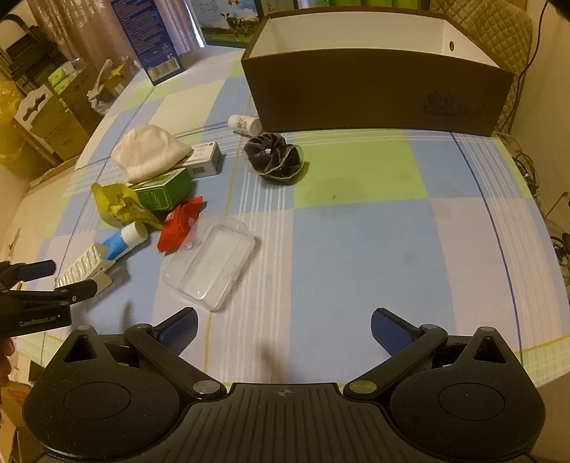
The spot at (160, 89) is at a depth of 20 inches.
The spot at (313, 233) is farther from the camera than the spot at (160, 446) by 9 inches.
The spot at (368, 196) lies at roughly 11 inches from the camera.
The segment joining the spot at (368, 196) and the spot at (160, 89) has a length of 22 inches.
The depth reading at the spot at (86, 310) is 11 inches.
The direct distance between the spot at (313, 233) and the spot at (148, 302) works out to 8 inches.
